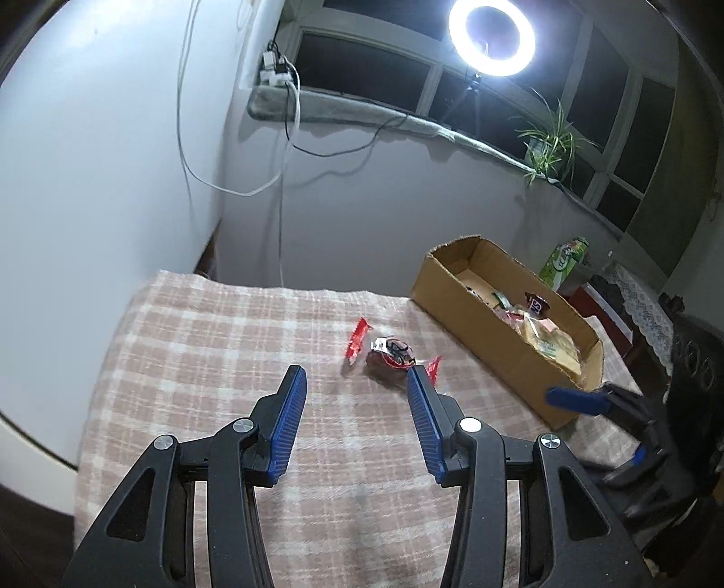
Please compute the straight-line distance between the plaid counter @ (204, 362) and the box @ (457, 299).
25.0cm
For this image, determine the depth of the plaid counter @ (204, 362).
20.1cm
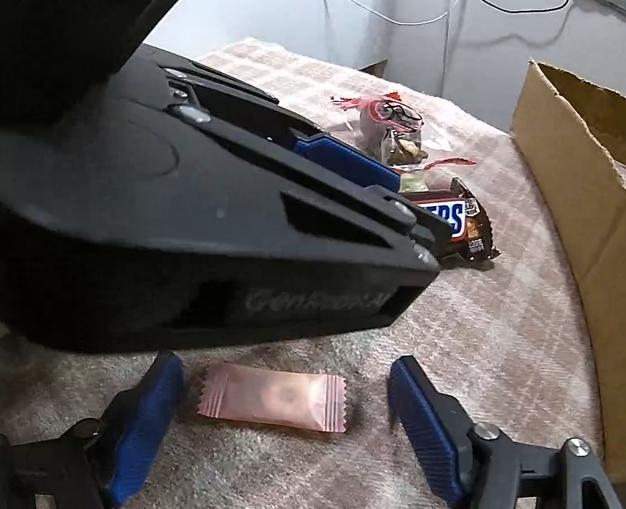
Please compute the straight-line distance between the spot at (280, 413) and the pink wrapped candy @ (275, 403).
0.4cm
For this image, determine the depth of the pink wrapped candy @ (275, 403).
10.9cm
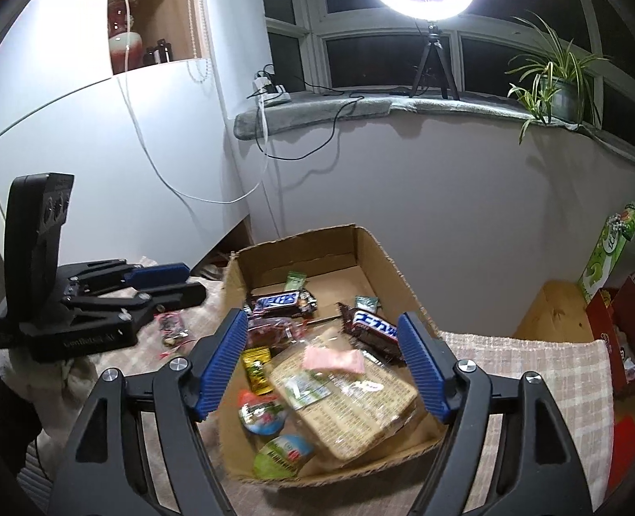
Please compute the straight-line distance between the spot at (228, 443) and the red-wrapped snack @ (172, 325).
17.9cm
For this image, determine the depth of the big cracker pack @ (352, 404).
16.5cm
